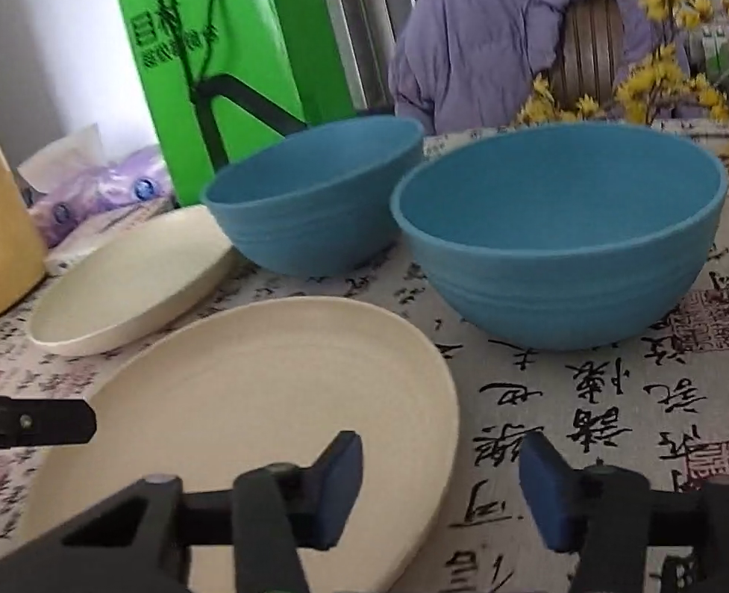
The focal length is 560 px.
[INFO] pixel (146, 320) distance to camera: 34 cm
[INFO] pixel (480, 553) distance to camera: 17 cm
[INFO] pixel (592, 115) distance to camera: 39 cm
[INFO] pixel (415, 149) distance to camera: 32 cm
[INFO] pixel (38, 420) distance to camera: 18 cm
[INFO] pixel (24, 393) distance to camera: 35 cm
